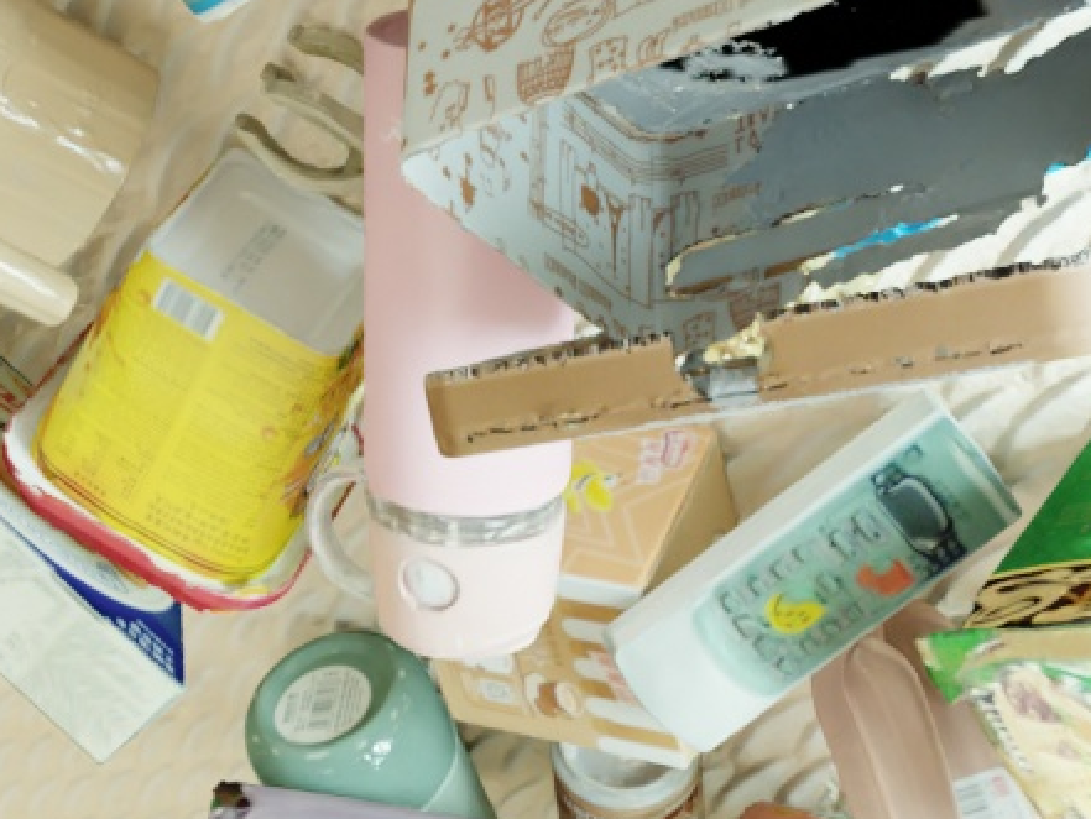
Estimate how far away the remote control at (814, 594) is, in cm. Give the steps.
Edges: (640, 705), (981, 448)
Physical span parallel to the image plane ≈ 13.6 cm
Apparent span = sqrt((981 - 640)^2 + (705 - 448)^2) = 427 px
Focal length ≈ 2270 px
Depth = focal length * physical span / apparent span = 2270 * 13.6 / 427 = 72.3 cm
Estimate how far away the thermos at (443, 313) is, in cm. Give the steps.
Edges: (399, 12), (500, 659)
Physical span parallel to the image plane ≈ 20.2 cm
Apparent span = sqrt((500 - 399)^2 + (659 - 12)^2) = 655 px
Depth = focal length * physical span / apparent span = 2270 * 20.2 / 655 = 70.0 cm
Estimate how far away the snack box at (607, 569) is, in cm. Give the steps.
Edges: (622, 433), (559, 745)
Physical span parallel to the image plane ≈ 11.2 cm
Apparent span = sqrt((622 - 559)^2 + (745 - 433)^2) = 318 px
Depth = focal length * physical span / apparent span = 2270 * 11.2 / 318 = 79.9 cm
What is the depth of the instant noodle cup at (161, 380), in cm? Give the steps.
Edges: (326, 195), (117, 566)
Physical span parallel to the image plane ≈ 14.9 cm
Apparent span = sqrt((326 - 117)^2 + (566 - 195)^2) = 426 px
Depth = focal length * physical span / apparent span = 2270 * 14.9 / 426 = 79.4 cm
